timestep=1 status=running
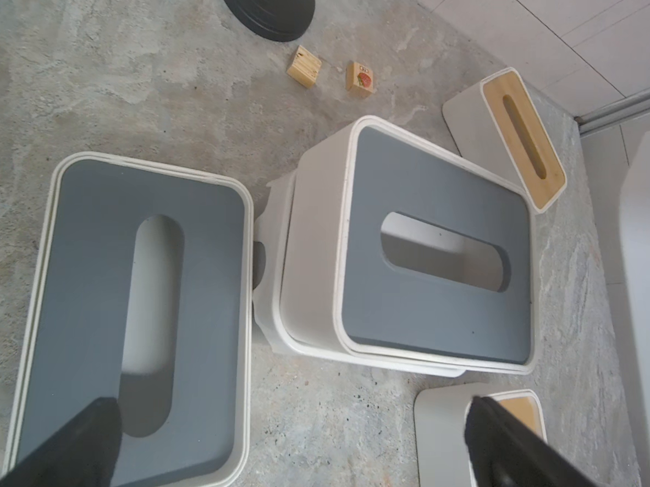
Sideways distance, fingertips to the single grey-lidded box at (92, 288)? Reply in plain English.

Something like 4.5 inches left.

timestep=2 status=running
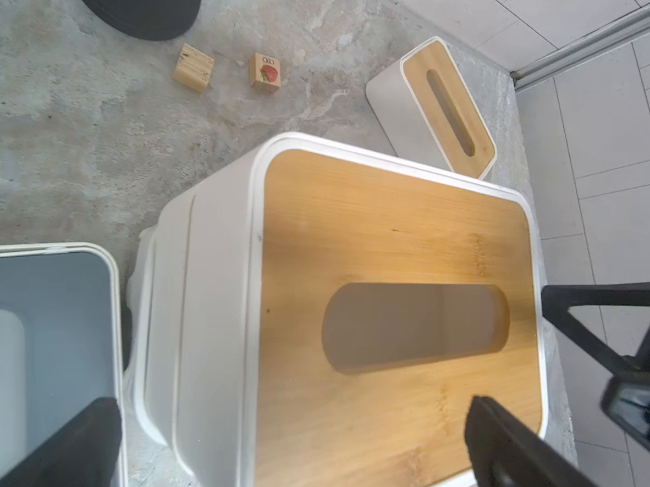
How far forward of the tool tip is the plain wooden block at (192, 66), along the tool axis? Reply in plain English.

11.0 inches forward.

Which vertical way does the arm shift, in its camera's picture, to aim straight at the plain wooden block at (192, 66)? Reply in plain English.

Up, in the image.

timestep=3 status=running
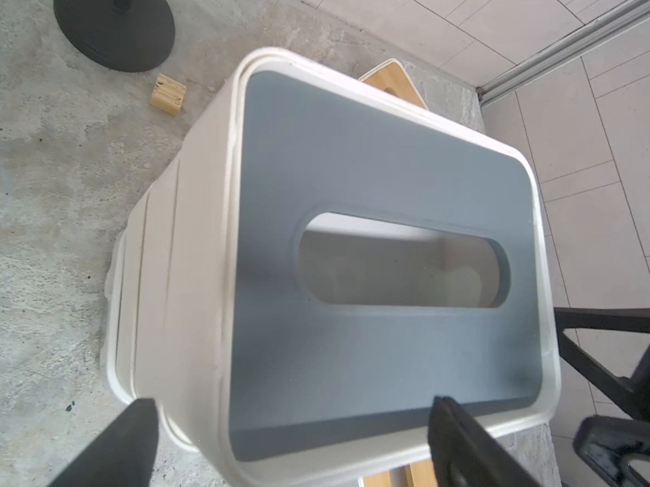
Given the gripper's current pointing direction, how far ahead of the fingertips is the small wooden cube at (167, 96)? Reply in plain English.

12.5 inches.

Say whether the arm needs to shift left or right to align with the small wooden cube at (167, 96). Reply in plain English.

Left, I think.

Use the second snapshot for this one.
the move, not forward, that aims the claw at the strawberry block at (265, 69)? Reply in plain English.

Slide 1.2 inches left and 1.2 inches up.

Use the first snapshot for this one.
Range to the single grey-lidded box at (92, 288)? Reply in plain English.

Maybe 8.1 inches.

